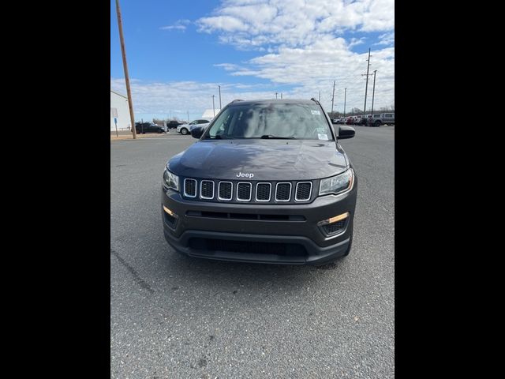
The black lower bumper trim — real length, in m? Leave out the unit.
=> 1.63
What's the end-to-end length of the jeep front grille near <248, 190>, in m? Leave out the unit.
=> 1.13
Before I do anything, I need to know how wide the gray jeep suv is. (in m) Leave out the unit.
=> 1.81
How far does the front bumper extend at its longest, in m? Leave out the unit.
=> 1.69
